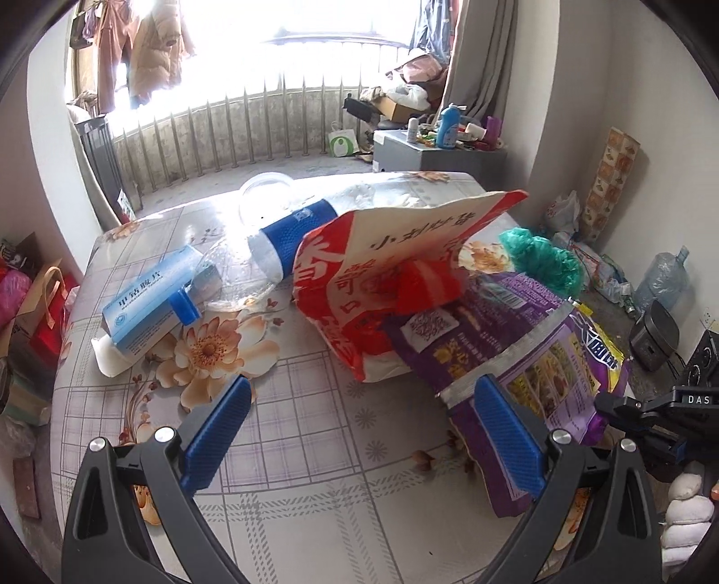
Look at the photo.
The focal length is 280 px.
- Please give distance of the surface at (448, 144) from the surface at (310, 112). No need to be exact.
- 1407 millimetres
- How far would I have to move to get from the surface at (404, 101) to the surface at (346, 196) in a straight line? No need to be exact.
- 1248 millimetres
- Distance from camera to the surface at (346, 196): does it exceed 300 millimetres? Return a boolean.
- True
